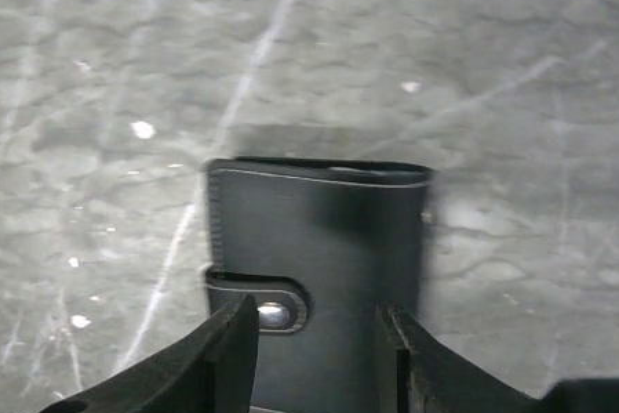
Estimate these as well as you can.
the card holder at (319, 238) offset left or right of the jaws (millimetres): left by 3
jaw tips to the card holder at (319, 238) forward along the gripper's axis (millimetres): 37
